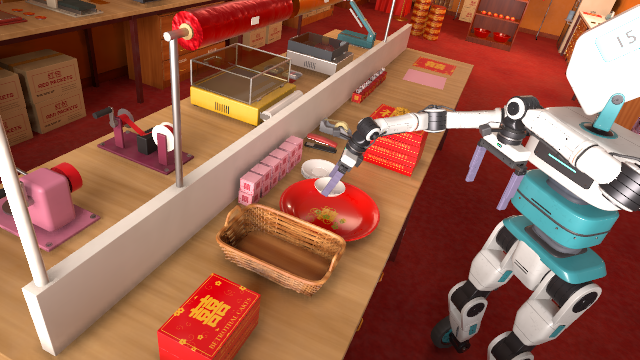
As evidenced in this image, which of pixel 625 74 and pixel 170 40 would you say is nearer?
pixel 170 40

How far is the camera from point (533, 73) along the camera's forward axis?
6.555 m

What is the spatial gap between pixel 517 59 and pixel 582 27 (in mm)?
1152

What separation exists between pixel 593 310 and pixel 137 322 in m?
2.499

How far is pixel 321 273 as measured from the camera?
125.5 cm

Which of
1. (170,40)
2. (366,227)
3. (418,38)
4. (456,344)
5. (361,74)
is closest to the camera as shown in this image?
(170,40)

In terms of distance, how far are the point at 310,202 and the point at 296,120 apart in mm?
421

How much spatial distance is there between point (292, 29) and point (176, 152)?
19.582ft

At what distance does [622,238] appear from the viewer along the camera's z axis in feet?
10.158

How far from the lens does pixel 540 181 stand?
134.8cm

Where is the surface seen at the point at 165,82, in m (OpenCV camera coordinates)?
(-1.500, -0.946, 4.082)

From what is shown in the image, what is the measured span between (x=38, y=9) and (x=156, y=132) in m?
2.256

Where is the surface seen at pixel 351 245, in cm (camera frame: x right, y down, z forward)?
(10.4, 21.6, 138.7)

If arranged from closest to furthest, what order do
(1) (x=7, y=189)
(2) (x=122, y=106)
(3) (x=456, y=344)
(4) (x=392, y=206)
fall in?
(1) (x=7, y=189) < (4) (x=392, y=206) < (3) (x=456, y=344) < (2) (x=122, y=106)

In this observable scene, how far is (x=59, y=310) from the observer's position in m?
0.896

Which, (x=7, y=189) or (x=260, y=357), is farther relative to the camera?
(x=260, y=357)

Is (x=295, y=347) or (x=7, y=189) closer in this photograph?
(x=7, y=189)

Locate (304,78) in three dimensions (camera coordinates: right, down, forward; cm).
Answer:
(-9.6, -63.1, 261.5)

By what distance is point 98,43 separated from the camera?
12.560 feet

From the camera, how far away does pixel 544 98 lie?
5.590 m

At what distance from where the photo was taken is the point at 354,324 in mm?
1125

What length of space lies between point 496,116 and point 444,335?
43.82 inches

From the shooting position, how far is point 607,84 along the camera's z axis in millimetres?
1111
